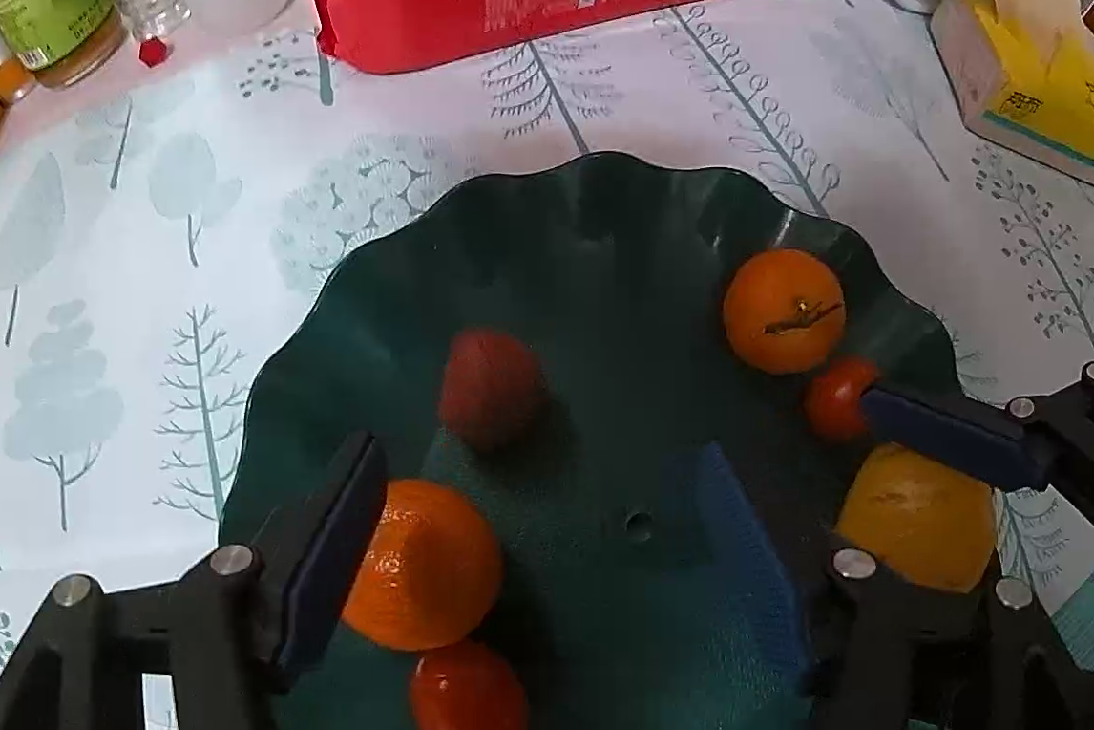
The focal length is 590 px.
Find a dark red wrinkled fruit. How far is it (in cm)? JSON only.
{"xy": [491, 383], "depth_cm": 15.9}
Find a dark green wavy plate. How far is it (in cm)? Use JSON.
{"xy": [587, 183], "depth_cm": 19.7}
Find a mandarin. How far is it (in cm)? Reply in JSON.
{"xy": [425, 566], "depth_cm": 12.6}
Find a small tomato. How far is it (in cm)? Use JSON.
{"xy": [469, 704], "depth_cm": 11.8}
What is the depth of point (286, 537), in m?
0.079
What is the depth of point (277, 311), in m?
0.201
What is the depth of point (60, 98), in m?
0.262
